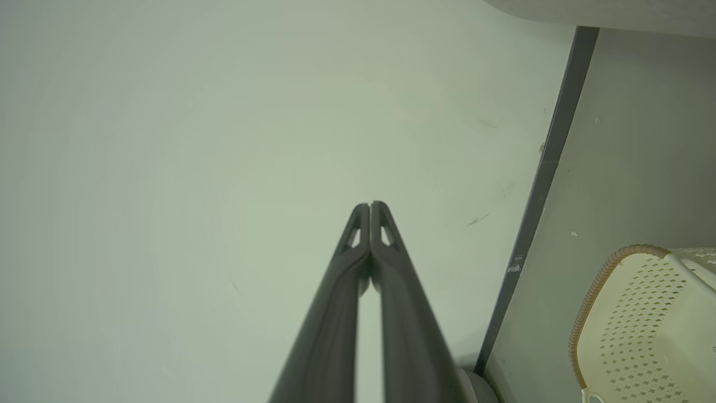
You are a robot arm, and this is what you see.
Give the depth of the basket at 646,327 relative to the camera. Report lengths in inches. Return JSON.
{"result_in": 16.3}

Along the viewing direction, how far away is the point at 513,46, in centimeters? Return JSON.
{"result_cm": 48.5}

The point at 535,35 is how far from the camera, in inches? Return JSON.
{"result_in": 18.8}

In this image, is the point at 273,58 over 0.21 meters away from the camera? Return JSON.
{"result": true}

